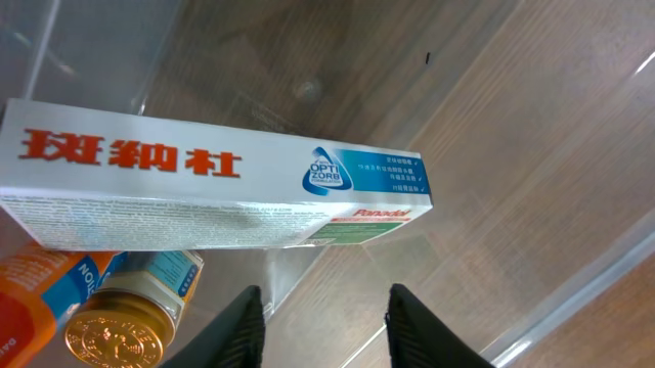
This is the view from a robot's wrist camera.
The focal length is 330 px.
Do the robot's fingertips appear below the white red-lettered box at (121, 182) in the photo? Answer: Yes
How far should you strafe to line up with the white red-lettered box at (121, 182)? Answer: Left 48 mm
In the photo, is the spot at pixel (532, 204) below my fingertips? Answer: No
